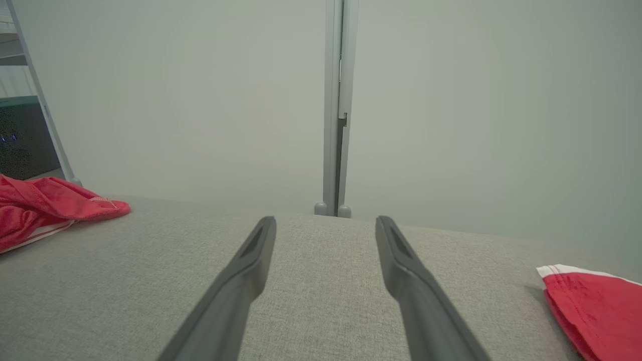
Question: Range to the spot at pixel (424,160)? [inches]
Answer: 25.0 inches

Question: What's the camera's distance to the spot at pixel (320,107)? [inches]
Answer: 25.0 inches

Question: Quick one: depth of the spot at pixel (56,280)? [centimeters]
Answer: 24.9 centimeters

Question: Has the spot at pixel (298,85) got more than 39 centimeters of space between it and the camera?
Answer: Yes

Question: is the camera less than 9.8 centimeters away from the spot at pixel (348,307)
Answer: No

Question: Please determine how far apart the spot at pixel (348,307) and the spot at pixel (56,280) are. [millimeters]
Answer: 307 millimeters

